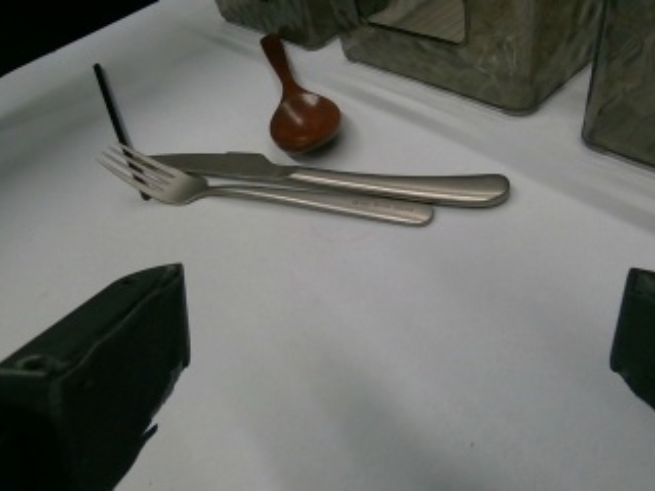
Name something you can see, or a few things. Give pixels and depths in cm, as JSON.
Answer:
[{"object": "fork", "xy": [228, 189], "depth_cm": 24.8}, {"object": "brown spoon", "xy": [299, 117], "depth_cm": 24.5}, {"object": "knife", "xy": [351, 183], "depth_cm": 22.0}]

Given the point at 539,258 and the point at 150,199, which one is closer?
the point at 539,258

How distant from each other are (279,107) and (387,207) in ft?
0.318

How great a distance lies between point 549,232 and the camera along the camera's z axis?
0.576 feet

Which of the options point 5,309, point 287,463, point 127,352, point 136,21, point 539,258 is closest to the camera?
point 127,352

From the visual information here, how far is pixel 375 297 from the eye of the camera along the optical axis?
17.9cm

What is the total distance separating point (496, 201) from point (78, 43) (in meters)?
0.510

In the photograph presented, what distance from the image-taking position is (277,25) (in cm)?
35.6

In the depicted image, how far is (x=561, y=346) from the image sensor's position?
0.477 feet

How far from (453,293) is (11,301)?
0.227 metres

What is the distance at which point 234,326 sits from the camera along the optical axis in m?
0.190

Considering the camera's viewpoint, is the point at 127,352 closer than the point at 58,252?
Yes

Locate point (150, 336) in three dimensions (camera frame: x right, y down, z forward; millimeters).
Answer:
(-28, 15, 73)

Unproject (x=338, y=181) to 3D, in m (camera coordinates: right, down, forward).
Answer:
(0.006, -0.032, 0.224)

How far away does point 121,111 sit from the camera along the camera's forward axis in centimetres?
35.8

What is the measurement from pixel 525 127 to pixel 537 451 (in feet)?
0.508

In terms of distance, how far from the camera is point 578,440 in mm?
127

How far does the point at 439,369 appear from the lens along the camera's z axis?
15.3 centimetres
